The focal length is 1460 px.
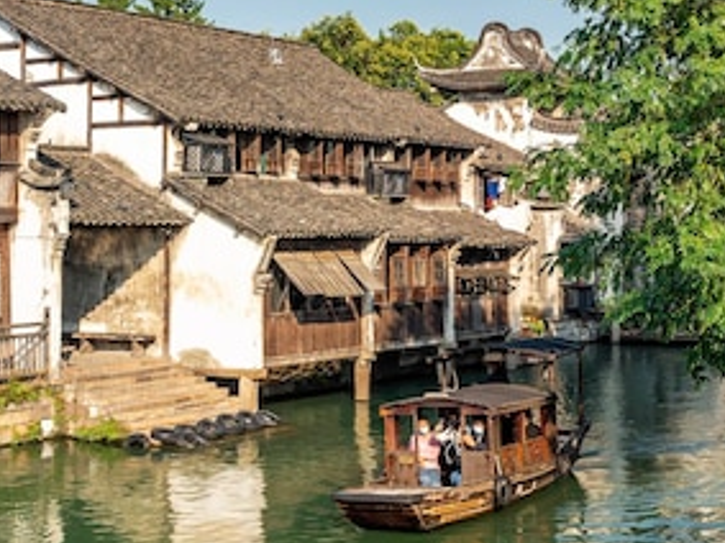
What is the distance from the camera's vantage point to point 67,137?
43.3 metres

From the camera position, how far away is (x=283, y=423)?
131 ft

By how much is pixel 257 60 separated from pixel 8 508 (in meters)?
25.2

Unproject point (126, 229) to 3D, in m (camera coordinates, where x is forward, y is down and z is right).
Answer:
(41.69, -1.21, -6.61)

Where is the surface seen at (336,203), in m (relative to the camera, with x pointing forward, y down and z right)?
(45.93, -2.14, -0.79)

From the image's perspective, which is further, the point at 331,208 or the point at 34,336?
the point at 331,208

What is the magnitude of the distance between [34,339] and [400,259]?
13950 mm

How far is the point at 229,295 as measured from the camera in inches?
1603

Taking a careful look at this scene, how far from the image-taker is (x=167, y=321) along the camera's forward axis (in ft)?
137

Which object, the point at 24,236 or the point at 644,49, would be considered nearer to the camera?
the point at 644,49

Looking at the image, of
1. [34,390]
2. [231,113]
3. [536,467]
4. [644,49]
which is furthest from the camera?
[231,113]

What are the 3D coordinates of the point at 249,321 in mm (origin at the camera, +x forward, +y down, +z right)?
(40397, 1353, -3061)

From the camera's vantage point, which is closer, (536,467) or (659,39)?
(659,39)

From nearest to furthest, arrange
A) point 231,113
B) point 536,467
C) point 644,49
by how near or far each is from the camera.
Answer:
point 644,49
point 536,467
point 231,113

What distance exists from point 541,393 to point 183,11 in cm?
5410

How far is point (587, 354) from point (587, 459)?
24.8 meters

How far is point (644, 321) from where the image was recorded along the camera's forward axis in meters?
21.3

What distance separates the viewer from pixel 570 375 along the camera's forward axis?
5257 centimetres

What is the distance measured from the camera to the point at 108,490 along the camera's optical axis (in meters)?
31.0

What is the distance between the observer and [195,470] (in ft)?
109

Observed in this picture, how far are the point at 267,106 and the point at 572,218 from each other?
2024cm

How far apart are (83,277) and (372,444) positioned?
35.4 feet

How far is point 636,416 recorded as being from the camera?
41.2m
